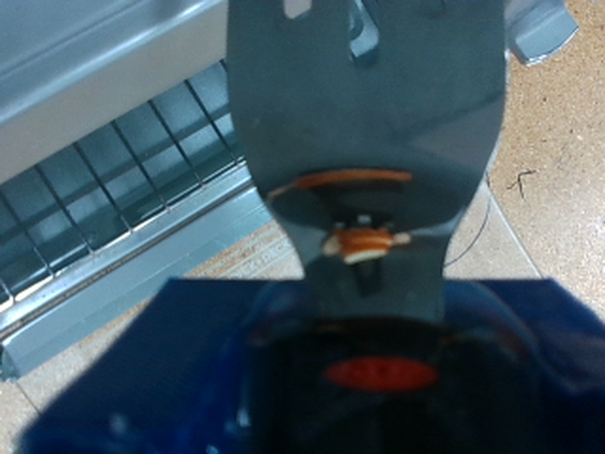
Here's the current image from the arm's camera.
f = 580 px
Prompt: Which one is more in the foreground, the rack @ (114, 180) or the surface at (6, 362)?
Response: rack @ (114, 180)

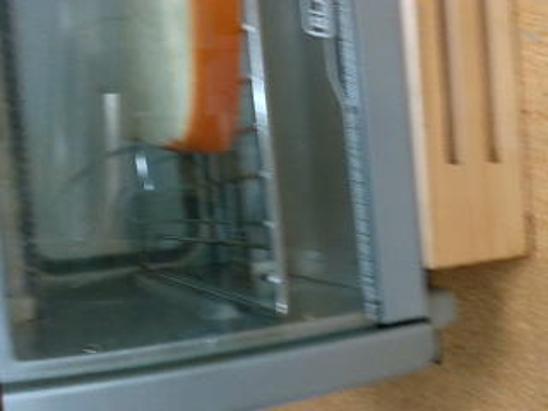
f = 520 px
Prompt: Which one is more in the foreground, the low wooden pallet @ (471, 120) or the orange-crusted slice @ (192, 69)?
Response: orange-crusted slice

